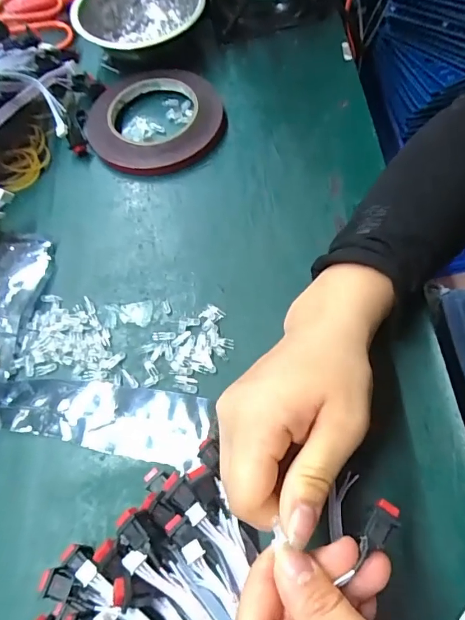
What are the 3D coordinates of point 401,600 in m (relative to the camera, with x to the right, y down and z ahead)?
(0.092, 0.157, 0.226)

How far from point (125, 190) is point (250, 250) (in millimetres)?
127

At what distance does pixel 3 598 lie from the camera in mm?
257

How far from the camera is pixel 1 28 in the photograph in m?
0.401

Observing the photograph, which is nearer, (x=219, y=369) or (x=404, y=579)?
(x=404, y=579)

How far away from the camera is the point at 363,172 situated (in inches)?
14.13

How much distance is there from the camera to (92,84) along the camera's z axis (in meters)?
0.426

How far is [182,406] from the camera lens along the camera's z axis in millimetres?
287

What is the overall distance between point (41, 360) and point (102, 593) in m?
0.155

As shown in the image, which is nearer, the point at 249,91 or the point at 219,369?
the point at 219,369

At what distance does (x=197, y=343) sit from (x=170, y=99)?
0.837 feet

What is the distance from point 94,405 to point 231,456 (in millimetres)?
133

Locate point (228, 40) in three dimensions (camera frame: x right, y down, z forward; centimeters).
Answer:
(-0.3, -28.1, 45.2)

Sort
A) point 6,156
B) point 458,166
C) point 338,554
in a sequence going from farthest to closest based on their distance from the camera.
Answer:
1. point 6,156
2. point 458,166
3. point 338,554

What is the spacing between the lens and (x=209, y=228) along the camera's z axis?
0.348 metres

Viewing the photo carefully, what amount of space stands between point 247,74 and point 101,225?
0.217 m

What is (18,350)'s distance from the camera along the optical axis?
1.045 ft

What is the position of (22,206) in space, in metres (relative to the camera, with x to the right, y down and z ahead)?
(-0.177, -0.088, 0.383)

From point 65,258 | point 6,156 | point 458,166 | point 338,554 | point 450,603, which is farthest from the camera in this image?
point 6,156

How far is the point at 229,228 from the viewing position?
1.127ft

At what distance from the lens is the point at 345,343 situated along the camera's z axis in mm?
221

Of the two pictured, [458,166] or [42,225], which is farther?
[42,225]

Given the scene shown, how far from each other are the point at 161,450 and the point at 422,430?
0.547ft
